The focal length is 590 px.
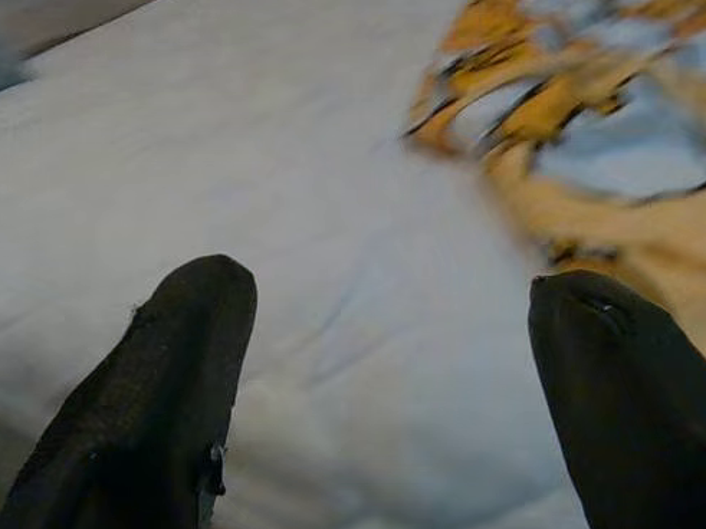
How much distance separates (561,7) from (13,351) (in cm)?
72.0

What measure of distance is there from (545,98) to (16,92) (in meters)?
0.781

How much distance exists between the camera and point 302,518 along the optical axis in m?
0.348

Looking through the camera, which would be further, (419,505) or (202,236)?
(202,236)

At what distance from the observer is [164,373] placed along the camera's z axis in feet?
0.218

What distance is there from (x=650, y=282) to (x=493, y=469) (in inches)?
4.99

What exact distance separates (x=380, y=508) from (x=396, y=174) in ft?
0.870

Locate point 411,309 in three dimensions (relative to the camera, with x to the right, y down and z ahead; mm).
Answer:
(37, 28, 366)

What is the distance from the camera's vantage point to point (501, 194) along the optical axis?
1.360 feet

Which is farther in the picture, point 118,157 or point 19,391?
point 118,157

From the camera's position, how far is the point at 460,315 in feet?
1.161

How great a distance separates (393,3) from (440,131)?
495 millimetres

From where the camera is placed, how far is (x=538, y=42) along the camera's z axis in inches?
24.06

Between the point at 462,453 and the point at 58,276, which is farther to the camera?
the point at 58,276

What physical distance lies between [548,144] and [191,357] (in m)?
0.381

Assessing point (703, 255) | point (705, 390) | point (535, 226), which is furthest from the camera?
point (535, 226)

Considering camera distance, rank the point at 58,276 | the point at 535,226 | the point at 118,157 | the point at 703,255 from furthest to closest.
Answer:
the point at 118,157, the point at 58,276, the point at 535,226, the point at 703,255

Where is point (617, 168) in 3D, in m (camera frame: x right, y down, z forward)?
(0.178, -0.064, 0.390)

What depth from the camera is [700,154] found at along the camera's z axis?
1.299 ft

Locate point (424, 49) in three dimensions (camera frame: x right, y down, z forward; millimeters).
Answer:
(89, -266, 714)

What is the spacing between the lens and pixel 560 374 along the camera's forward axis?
91 mm

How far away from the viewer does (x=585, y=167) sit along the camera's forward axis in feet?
1.291

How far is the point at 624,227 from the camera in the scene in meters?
0.350
